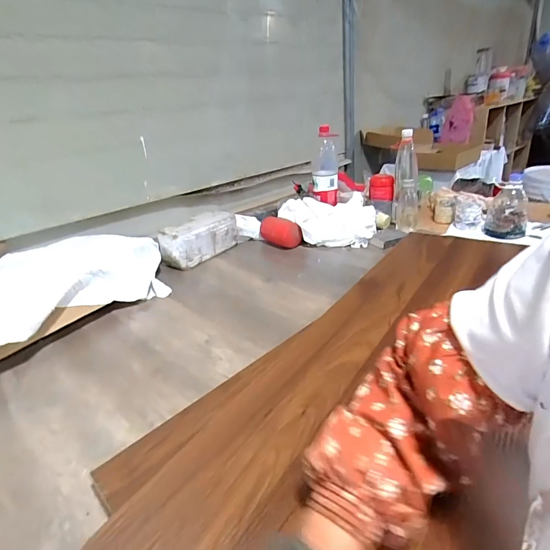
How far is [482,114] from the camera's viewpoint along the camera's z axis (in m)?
2.285

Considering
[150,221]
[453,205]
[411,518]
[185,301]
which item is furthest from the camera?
[150,221]

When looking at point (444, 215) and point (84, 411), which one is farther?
point (444, 215)

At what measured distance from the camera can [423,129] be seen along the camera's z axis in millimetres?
2028

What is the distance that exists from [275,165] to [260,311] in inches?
47.08

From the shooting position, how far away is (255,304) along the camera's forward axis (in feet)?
2.675

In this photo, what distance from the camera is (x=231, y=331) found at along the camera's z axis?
71.6 cm

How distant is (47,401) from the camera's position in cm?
57.3

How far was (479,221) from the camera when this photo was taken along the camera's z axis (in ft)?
3.477

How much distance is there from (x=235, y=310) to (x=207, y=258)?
28.8cm

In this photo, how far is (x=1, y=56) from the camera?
3.309ft

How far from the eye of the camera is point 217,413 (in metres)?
0.474

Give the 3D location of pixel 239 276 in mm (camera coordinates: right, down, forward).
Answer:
(-92, 2, 943)

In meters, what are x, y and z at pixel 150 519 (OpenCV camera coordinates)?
(-0.122, 0.238, 0.354)

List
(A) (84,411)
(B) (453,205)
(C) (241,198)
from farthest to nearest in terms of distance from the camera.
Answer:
1. (C) (241,198)
2. (B) (453,205)
3. (A) (84,411)

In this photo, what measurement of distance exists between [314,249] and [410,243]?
272 mm

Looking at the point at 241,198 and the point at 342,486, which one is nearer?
the point at 342,486

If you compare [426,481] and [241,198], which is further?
[241,198]

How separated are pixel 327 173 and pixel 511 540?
41.85 inches

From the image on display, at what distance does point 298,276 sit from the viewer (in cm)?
90.2

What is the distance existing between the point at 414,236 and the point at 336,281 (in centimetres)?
27.2

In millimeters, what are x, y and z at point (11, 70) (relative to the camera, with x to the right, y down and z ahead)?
(-756, -586, 1043)

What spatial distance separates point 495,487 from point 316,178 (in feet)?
3.329
